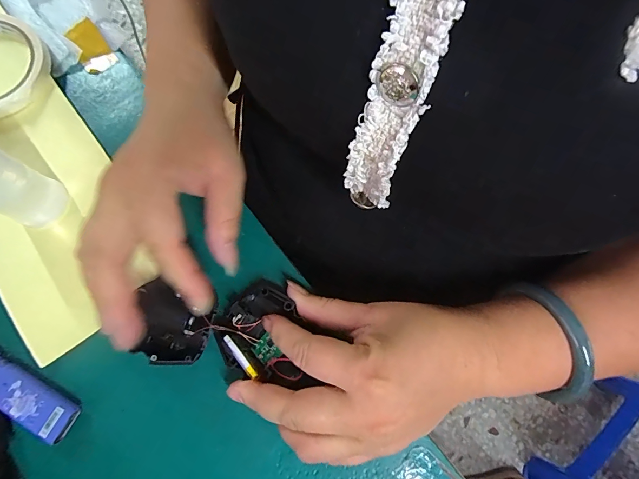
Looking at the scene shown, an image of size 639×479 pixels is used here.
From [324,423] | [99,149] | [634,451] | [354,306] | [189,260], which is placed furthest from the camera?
[634,451]

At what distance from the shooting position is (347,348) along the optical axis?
0.618 ft

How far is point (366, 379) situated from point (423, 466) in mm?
93

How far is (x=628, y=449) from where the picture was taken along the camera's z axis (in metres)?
0.869

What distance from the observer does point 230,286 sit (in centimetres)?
25.0

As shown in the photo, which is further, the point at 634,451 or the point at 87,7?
the point at 634,451

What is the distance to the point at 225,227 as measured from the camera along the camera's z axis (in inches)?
8.69

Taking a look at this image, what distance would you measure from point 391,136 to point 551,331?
0.148 m

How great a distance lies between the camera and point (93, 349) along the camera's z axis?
240 millimetres

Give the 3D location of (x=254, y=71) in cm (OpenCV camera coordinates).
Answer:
(-3.9, -10.2, 22.0)

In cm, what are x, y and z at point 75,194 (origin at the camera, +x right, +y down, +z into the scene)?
(-18.0, -3.3, 26.8)

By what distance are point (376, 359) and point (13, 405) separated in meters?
0.223

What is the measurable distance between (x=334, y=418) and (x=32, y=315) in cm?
21.2

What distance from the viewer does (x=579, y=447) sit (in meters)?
0.859

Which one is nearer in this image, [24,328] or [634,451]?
[24,328]

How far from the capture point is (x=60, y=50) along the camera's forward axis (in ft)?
0.981

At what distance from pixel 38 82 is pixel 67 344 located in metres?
0.206

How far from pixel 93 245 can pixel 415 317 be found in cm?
18.1

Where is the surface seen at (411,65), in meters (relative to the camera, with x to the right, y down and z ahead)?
(0.033, -0.063, 0.131)

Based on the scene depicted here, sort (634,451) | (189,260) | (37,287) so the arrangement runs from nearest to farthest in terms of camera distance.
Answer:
(189,260), (37,287), (634,451)

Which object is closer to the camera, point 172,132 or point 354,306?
point 172,132

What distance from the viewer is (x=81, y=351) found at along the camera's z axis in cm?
23.8

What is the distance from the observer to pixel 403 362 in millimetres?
183
